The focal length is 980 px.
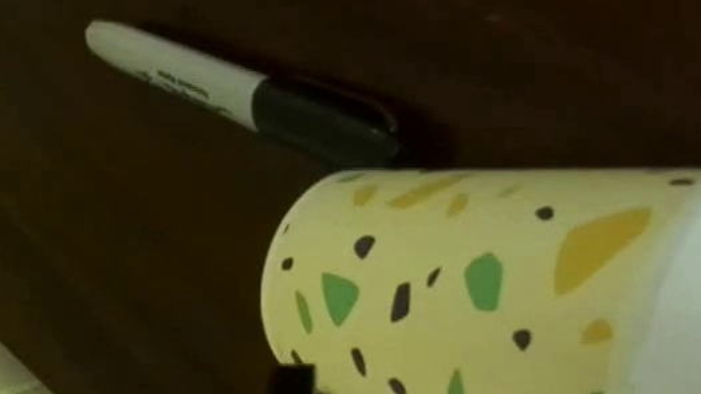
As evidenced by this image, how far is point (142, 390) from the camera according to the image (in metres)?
0.383

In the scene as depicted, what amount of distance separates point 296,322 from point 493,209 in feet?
0.201

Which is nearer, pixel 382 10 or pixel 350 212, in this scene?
pixel 350 212

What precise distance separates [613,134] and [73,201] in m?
0.228

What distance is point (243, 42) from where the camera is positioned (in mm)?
321

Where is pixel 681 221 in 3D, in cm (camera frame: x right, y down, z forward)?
(5.6, 0.4, 16.7)

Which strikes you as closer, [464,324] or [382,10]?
[464,324]

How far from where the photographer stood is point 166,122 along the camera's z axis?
35.0 cm

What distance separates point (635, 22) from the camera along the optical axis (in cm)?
24.0

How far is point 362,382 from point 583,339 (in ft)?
0.212

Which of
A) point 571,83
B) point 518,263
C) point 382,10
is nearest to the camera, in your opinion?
point 518,263

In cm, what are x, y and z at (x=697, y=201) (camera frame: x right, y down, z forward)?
(5.9, 0.1, 17.0)

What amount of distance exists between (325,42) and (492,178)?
0.341ft

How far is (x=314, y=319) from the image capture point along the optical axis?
22.8 cm

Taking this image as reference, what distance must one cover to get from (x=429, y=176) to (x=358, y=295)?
1.37 inches

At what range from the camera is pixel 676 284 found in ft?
0.540

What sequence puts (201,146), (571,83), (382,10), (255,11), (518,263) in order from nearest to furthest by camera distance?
(518,263), (571,83), (382,10), (255,11), (201,146)

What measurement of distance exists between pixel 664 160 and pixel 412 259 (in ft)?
0.244

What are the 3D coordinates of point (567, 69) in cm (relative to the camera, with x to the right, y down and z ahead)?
(5.5, -3.2, 25.2)

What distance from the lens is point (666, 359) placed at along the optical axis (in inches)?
6.63

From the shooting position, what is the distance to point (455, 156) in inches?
10.88

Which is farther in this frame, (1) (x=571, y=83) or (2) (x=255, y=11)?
(2) (x=255, y=11)

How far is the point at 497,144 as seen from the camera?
267 millimetres
